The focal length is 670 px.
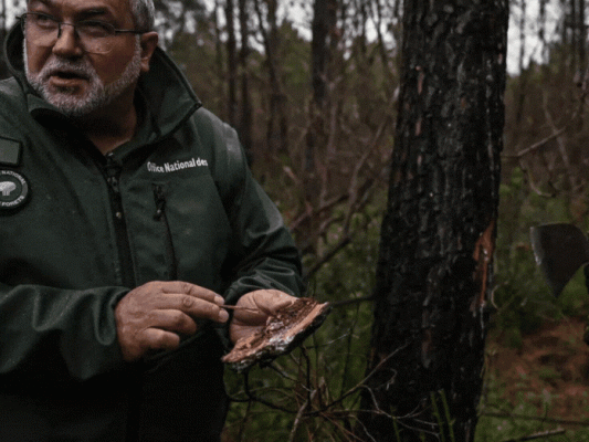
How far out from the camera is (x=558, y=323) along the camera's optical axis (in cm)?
560

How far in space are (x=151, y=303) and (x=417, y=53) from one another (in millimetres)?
1717

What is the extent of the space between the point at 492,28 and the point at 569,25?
5.79m

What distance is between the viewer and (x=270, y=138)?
10.6 m

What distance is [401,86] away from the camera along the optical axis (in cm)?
286

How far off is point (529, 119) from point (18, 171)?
661 centimetres

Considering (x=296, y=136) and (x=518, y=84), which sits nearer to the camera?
(x=518, y=84)

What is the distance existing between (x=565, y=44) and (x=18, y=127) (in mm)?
10061

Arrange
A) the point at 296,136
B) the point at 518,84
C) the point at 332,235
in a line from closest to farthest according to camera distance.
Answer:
the point at 332,235 → the point at 518,84 → the point at 296,136

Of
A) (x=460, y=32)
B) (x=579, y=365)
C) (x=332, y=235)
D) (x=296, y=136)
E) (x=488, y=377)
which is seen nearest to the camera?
(x=460, y=32)

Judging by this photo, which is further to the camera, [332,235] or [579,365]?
[332,235]

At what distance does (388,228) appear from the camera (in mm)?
2858

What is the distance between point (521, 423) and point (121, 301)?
326 centimetres

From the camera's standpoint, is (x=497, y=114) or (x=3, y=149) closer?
(x=3, y=149)

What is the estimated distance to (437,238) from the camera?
8.90 feet

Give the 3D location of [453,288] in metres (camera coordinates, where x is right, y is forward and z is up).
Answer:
(0.66, 2.72, -0.28)

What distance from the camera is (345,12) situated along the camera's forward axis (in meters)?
6.41

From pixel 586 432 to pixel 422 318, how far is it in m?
1.72

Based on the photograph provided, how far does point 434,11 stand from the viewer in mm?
2695

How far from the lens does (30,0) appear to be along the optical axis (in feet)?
6.41

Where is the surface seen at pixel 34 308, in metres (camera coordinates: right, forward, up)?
(-0.58, 1.57, -0.20)

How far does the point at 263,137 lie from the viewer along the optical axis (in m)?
16.6

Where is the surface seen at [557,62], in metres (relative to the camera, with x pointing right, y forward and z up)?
(5.22, 12.85, 3.16)
